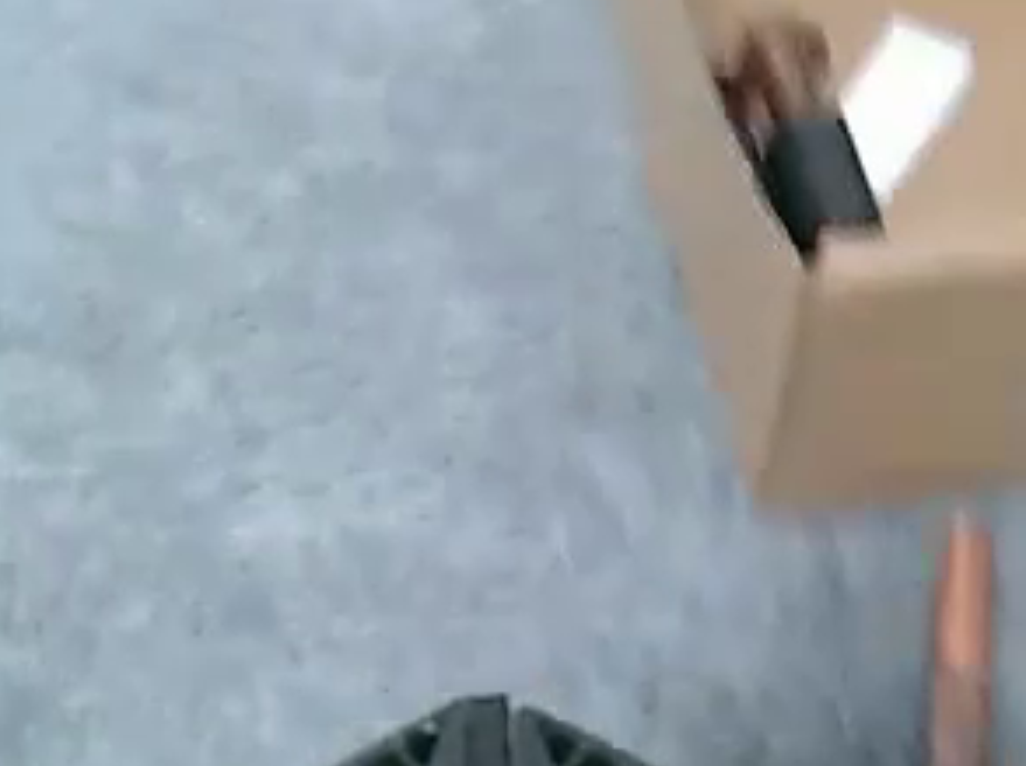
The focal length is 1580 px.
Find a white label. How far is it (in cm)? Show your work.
Pixel: (905, 92)
Opposite edges: (856, 75), (936, 132)
Apparent span = √((936 - 856)² + (132 - 75)²) = 98 px
Actual span ≈ 2.2 cm
Depth = focal length · actual span / apparent span = 1580 · 2.2 / 98 = 35.5 cm
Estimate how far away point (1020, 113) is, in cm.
34.0
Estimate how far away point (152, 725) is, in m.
0.249
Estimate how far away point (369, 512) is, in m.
0.274
